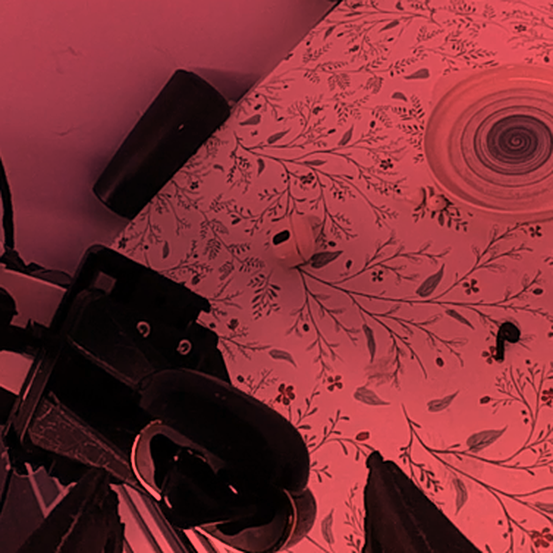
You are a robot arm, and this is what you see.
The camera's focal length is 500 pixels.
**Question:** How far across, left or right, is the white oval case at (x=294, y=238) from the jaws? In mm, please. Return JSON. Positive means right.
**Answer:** {"right_mm": 58}

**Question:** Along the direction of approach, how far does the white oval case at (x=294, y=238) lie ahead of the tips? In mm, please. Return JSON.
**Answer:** {"estimate_mm": 368}

